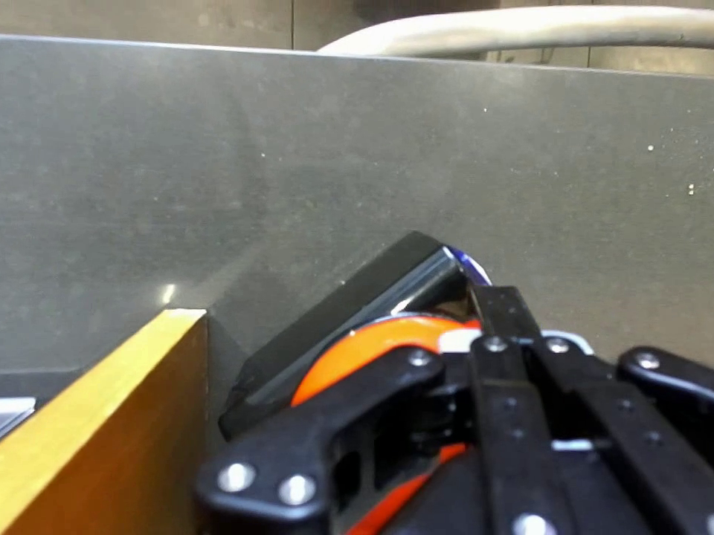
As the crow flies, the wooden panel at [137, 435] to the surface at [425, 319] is 95 mm.
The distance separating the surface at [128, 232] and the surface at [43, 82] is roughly 74 mm.
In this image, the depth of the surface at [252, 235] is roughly 265 mm.
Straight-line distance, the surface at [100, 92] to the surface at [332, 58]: 105 mm.
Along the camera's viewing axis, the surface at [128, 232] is 263 mm out.
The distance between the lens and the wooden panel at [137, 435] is 169 mm.
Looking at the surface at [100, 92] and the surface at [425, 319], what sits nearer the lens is the surface at [425, 319].
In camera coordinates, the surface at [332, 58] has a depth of 255 mm.
